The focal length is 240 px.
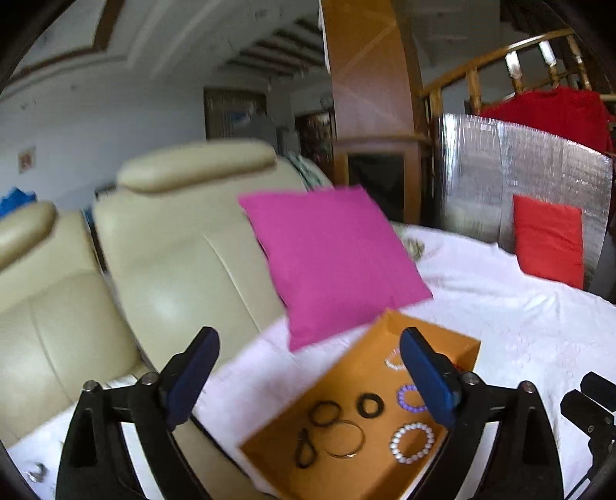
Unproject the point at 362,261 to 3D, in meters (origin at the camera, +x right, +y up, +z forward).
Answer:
(0.119, 0.005, 0.506)

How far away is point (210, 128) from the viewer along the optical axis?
3.599m

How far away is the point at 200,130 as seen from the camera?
3480 millimetres

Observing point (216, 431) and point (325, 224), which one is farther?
point (325, 224)

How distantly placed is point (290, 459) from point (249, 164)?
73.6 cm

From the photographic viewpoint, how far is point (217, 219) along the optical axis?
57.4cm

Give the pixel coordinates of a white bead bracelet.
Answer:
(412, 443)

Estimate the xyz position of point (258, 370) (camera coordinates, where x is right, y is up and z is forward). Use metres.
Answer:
(-0.094, -0.205, 0.413)

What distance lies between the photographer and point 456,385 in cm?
6.6

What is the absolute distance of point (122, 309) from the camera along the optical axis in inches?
15.09

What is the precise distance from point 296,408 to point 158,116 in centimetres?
443.3

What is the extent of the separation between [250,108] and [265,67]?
3.111 ft

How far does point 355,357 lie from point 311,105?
546.8 cm

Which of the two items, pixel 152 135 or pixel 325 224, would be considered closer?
pixel 325 224

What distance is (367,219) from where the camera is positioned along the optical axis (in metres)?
0.582

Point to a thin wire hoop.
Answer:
(345, 437)

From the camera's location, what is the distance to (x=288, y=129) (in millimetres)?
4541

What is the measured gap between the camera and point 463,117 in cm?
74.6

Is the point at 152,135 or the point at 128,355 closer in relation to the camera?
the point at 128,355
